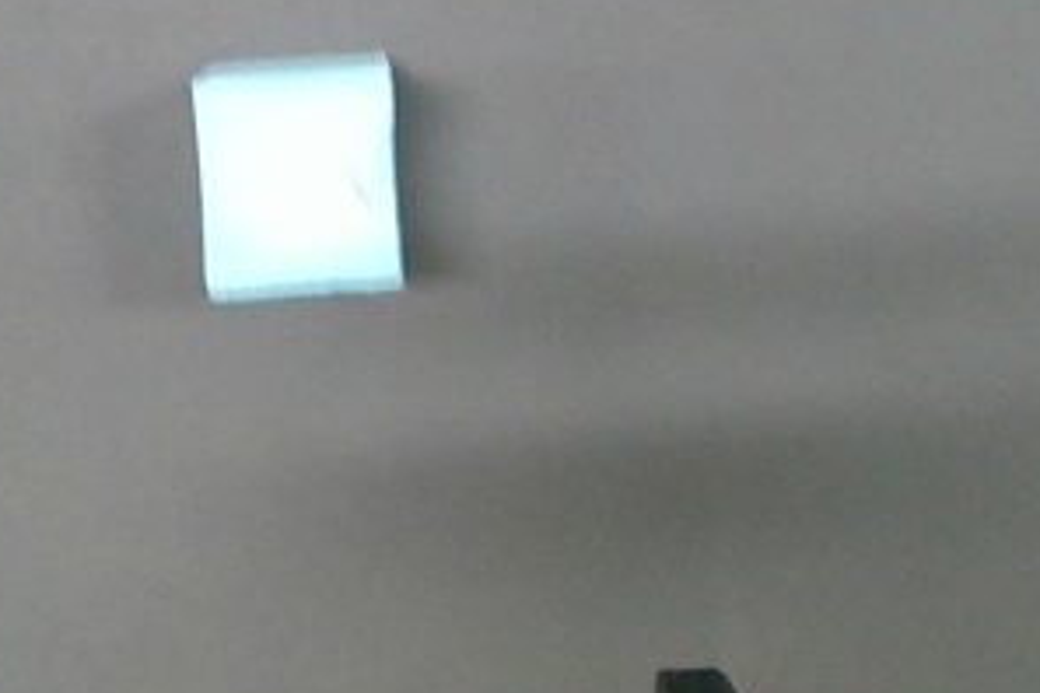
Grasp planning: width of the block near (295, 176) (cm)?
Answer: 6.0
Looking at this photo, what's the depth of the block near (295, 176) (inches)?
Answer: 16.1
